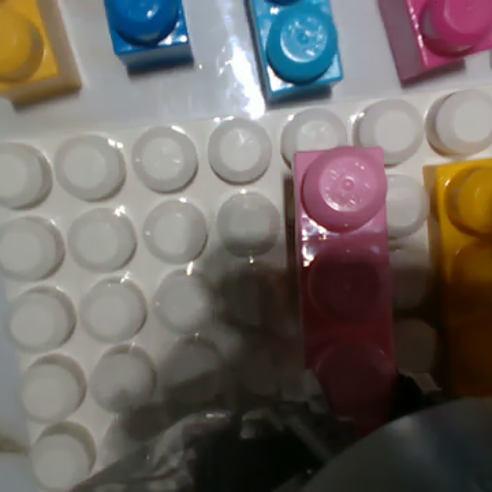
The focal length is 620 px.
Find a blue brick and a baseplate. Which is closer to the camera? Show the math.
Blue brick: at (293, 22), depth ≈ 23.4 cm
Baseplate: at (256, 350), depth ≈ 27.4 cm
Compare the depths: 23.4 < 27.4
Answer: blue brick
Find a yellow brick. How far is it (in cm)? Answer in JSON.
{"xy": [15, 43], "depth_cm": 23.6}
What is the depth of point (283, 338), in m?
0.273
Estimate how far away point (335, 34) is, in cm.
23.7
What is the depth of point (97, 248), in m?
0.257
